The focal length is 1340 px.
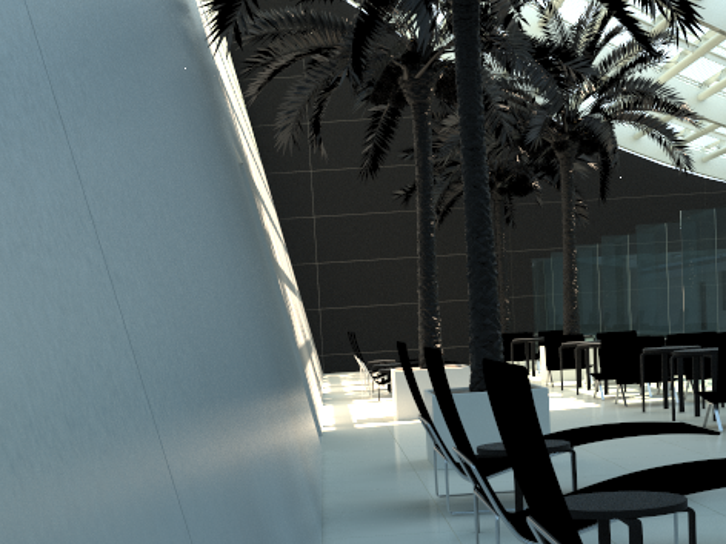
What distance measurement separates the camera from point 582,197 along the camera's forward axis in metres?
37.0

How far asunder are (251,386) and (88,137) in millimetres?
2925

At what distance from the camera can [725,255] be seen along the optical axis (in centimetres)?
1968

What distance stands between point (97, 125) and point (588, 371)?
19087 millimetres

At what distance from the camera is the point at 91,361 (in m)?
2.13

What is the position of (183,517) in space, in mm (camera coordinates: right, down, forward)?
(-354, 480, 2603)

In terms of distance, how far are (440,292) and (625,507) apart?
31603 millimetres

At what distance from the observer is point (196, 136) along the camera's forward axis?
732cm

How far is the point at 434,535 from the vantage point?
7.91 meters

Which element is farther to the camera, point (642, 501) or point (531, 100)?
point (531, 100)

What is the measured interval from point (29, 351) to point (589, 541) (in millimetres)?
6072

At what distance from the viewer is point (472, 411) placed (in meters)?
11.4

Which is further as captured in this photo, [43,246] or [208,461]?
[208,461]

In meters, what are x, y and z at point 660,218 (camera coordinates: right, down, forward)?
(8.03, -1.38, 36.99)

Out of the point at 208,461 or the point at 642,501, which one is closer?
the point at 208,461

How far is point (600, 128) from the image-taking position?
79.1 feet

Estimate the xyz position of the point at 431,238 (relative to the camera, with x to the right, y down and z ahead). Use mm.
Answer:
(896, -412, 17879)

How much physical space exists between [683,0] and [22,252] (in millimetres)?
10608

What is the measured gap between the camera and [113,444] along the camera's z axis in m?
2.09

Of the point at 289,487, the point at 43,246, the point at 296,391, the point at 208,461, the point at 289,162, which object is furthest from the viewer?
the point at 289,162

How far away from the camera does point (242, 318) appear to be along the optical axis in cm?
656

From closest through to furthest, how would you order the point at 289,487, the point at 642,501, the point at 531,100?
1. the point at 642,501
2. the point at 289,487
3. the point at 531,100

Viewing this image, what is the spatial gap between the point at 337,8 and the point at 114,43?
1312 inches
